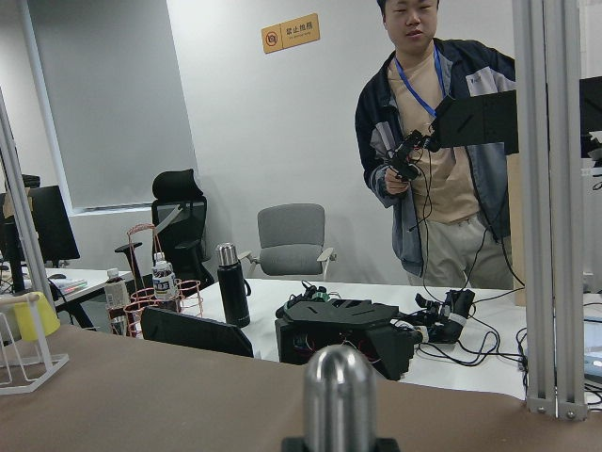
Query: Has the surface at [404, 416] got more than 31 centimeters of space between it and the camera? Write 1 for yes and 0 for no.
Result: 1
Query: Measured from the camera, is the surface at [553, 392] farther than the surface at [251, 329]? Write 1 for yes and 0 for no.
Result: 0
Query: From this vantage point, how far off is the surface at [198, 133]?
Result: Around 320 centimeters
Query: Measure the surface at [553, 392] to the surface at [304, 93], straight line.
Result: Around 244 centimeters
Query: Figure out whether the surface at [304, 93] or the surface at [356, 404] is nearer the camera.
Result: The surface at [356, 404]
